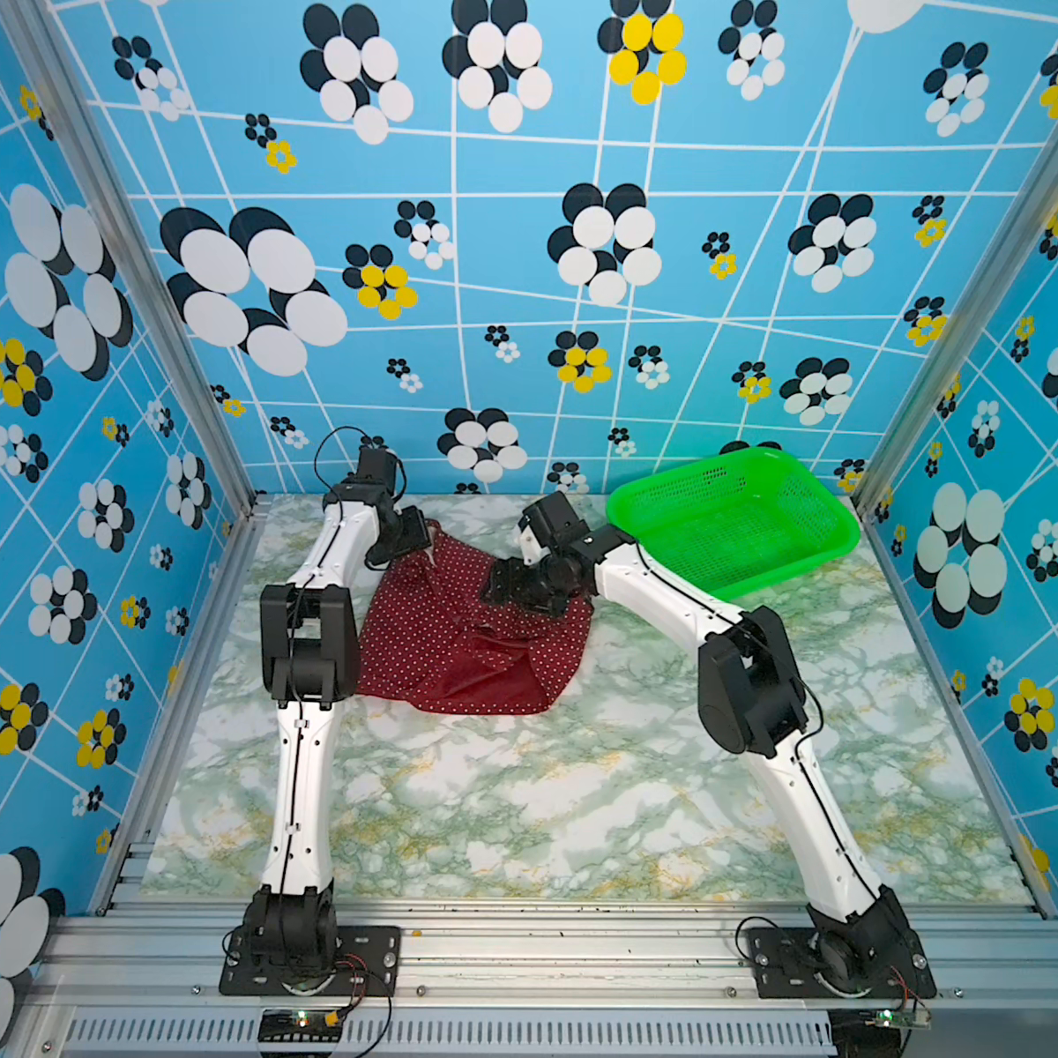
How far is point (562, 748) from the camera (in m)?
0.93
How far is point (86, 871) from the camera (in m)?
0.85
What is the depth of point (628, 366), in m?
1.06
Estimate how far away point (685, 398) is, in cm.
111.4
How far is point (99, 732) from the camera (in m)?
0.85
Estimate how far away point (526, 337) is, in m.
1.02
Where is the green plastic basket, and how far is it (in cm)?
(733, 522), 118.6 cm
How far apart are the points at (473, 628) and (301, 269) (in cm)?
58.1
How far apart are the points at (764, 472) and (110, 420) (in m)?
1.04
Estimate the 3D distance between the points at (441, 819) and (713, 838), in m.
0.36
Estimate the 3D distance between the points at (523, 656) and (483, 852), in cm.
28.2
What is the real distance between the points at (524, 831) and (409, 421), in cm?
68.9
